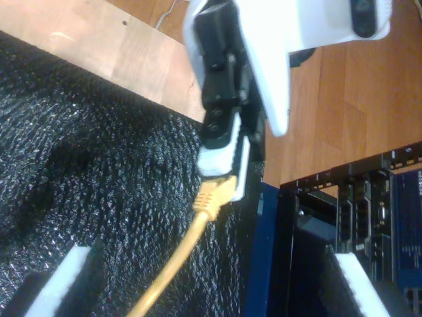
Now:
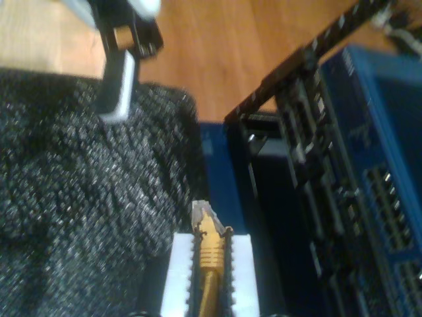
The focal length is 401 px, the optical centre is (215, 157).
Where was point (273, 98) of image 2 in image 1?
[336, 187]
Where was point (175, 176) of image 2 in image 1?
[228, 227]
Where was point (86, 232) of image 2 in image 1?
[144, 253]
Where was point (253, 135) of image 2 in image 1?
[301, 210]
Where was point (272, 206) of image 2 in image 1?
[302, 282]
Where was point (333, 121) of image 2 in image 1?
[391, 233]
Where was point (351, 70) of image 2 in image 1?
[420, 196]
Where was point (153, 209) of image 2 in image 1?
[202, 252]
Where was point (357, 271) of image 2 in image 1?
out of view
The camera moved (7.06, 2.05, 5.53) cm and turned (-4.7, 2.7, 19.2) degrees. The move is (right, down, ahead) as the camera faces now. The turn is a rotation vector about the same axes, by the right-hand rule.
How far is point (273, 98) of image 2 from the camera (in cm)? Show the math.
Same point in image 1: (336, 187)
Lens distortion: small
Without the rotation = (336, 187) rotated by (4.7, -2.7, -19.2) degrees = (314, 117)
Disparity in x = 314 - 273 = 41 px
Pixels from centre = 314 - 215 = 99 px
Depth = (focal length * move right - pixels from centre * move ahead) / disparity = (401 * 7.06 - 99 * 5.53) / 41 = (2831.06 - 547.47) / 41 = 2283.59 / 41 = 55.7 cm
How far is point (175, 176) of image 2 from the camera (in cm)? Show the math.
Same point in image 1: (228, 227)
Lens distortion: small
Without the rotation = (228, 227) rotated by (4.7, -2.7, -19.2) degrees = (226, 189)
Disparity in x = 226 - 175 = 51 px
Pixels from centre = 226 - 215 = 11 px
Depth = (focal length * move right - pixels from centre * move ahead) / disparity = (401 * 7.06 - 11 * 5.53) / 51 = (2831.06 - 60.83) / 51 = 2770.23 / 51 = 54.3 cm
